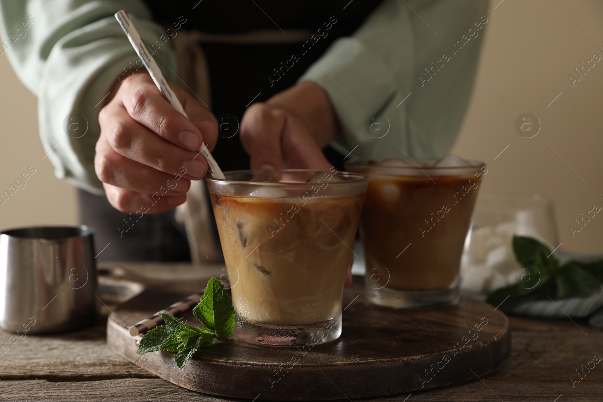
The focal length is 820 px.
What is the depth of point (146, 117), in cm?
45.5
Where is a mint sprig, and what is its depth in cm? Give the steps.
Position in the image: (192, 335)
Endpoints: (136, 353), (231, 302)
Size in the image = sqrt((231 - 136)^2 + (353 - 302)^2) = 108 px
Real size ≈ 5.8 cm
Depth = focal length * real size / size in the image = 820 * 5.8 / 108 = 44.0 cm
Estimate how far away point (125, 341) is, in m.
0.47
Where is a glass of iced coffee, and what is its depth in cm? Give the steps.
Position in the image: (288, 249)
Endpoints: (286, 344), (289, 170)
Size in the image = sqrt((289 - 286)^2 + (344 - 170)^2) = 174 px
Real size ≈ 9.5 cm
Depth = focal length * real size / size in the image = 820 * 9.5 / 174 = 44.8 cm
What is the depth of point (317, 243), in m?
0.44
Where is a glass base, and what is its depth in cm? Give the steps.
Position in the image: (287, 332)
Endpoints: (233, 333), (340, 332)
Size in the image = sqrt((340 - 233)^2 + (333 - 332)^2) = 107 px
Real size ≈ 5.9 cm
Depth = focal length * real size / size in the image = 820 * 5.9 / 107 = 45.2 cm
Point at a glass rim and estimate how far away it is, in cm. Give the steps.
Position in the image: (300, 183)
Endpoints: (205, 178), (367, 177)
Size in the image = sqrt((367 - 205)^2 + (178 - 177)^2) = 162 px
Real size ≈ 9.0 cm
Depth = focal length * real size / size in the image = 820 * 9.0 / 162 = 45.6 cm
